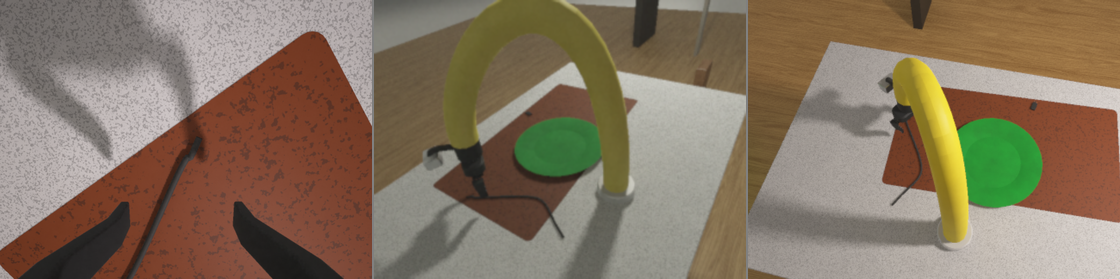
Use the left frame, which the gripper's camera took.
Guess how far point column 17, row 236 is from the lens.
A: 16 centimeters
B: 33 centimeters
A
Is it point column 228, row 26 or point column 353, row 219 that's farther from the camera?
A: point column 228, row 26
B: point column 353, row 219
B
Who is nearer to the camera, point column 54, row 50 or point column 359, row 222?
A: point column 54, row 50
B: point column 359, row 222
A
What is the direct line distance between point column 54, row 50 and point column 359, row 222?
A: 95 centimeters
B: 170 centimeters
C: 53 centimeters
D: 30 centimeters
D
What's the z-distance of point column 125, row 246 from the camera?
A: 35 centimeters
B: 74 centimeters
C: 16 centimeters
D: 160 centimeters
C
Estimate depth: point column 194, row 115.
A: 14 centimeters
B: 8 centimeters
A
Can you measure point column 194, row 115 to point column 17, row 236?
A: 35 centimeters
B: 19 centimeters
C: 119 centimeters
D: 65 centimeters
B
